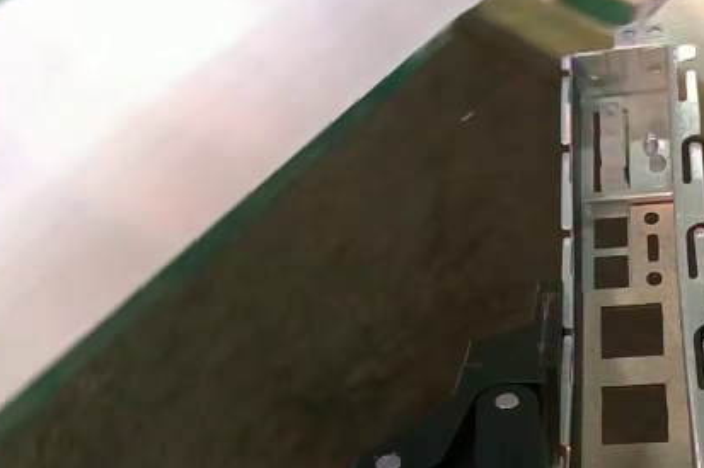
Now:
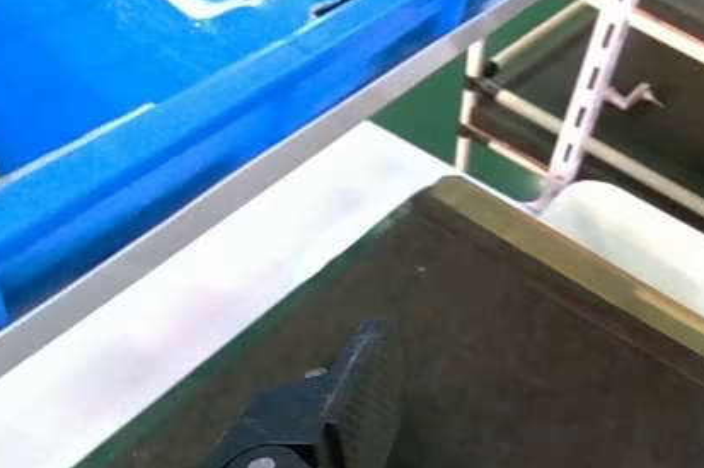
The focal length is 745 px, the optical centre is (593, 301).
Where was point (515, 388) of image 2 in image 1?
hidden
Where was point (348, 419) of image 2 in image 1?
on the gripper
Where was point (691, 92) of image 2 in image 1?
out of view
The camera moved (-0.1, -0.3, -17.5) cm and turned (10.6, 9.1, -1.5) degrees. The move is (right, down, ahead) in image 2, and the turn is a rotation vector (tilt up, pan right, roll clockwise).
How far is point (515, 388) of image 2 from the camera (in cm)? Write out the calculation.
Same point in image 1: hidden, so can't triangulate
Depth by eye ≈ 55.8 cm
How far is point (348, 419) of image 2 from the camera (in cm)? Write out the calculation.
Same point in image 1: it moves with the camera, so can't triangulate
Depth by eye ≈ 12.4 cm
